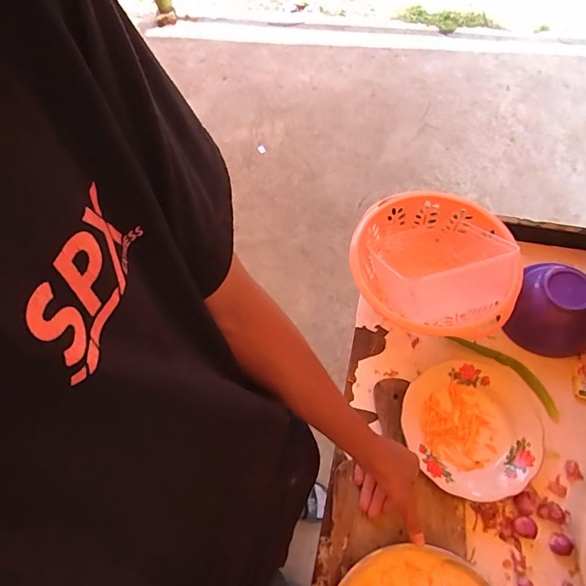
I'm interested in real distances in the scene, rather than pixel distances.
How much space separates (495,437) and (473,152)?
4.910 feet

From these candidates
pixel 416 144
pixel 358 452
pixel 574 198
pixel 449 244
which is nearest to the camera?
pixel 358 452

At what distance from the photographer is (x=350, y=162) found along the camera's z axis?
176.1 centimetres

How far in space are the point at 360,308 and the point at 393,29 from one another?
2.03 meters

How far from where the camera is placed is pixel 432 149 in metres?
1.79

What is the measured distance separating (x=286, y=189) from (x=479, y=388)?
131.4 centimetres

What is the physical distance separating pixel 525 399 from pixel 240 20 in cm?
257.1

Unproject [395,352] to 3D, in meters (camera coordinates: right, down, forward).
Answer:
(0.161, 0.094, 0.655)

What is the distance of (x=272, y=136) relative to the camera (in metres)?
1.83

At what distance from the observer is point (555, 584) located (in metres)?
0.51

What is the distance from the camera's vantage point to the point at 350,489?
55.3 cm

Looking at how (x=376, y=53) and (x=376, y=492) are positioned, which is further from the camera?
(x=376, y=53)

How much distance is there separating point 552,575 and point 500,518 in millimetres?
80

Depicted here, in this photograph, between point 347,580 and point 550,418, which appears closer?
point 347,580

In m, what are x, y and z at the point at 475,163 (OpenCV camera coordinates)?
(0.760, -0.540, 1.726)

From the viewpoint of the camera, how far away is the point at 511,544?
0.53 metres

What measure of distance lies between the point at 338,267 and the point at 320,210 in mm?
272

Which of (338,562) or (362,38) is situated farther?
(362,38)

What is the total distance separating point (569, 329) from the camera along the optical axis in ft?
2.02

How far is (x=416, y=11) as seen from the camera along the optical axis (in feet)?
7.21

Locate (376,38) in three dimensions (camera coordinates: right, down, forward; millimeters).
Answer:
(428, -1304, 2125)

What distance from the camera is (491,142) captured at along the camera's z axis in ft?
5.79

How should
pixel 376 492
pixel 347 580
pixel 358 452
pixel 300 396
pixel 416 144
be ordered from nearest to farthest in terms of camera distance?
pixel 300 396 < pixel 358 452 < pixel 347 580 < pixel 376 492 < pixel 416 144
